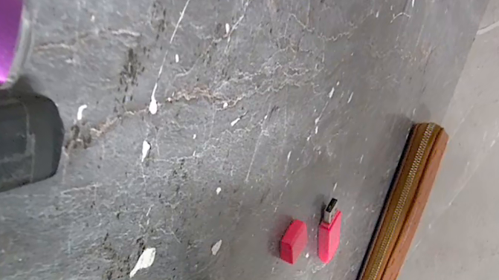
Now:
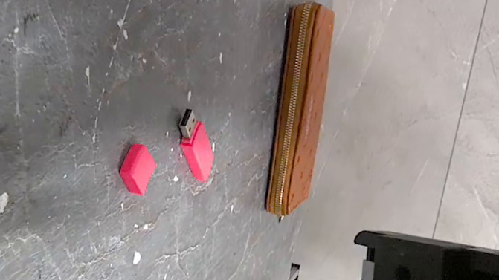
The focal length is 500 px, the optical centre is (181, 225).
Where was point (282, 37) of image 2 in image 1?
[402, 148]
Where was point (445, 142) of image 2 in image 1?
out of view
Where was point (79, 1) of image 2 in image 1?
[301, 101]
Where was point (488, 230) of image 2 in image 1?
out of view
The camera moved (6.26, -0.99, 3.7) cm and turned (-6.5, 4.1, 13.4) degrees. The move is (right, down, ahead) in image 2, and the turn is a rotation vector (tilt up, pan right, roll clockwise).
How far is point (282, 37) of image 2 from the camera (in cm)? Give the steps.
Same point in image 1: (402, 148)
Lens distortion: small, but non-square pixels can throw off triangulation
Depth by eye: about 46.1 cm
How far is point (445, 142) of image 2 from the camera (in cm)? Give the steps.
Same point in image 1: out of view, so can't triangulate
Depth by eye: about 68.2 cm
